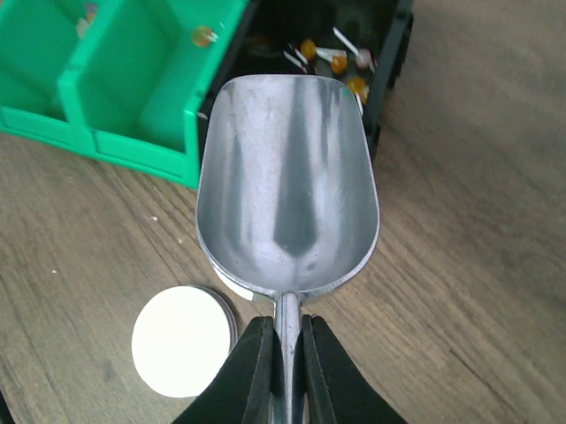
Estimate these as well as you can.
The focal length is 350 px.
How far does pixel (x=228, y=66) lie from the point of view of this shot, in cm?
~24.8 centimeters.

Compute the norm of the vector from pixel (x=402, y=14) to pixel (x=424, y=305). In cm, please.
~20.6 centimeters.

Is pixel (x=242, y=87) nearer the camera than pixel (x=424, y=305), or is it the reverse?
Pixel (x=242, y=87).

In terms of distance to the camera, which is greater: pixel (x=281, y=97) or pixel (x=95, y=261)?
Pixel (x=95, y=261).

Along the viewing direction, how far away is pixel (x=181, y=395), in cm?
~25.5 centimeters.

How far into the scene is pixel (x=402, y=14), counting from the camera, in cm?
~23.6 centimeters.

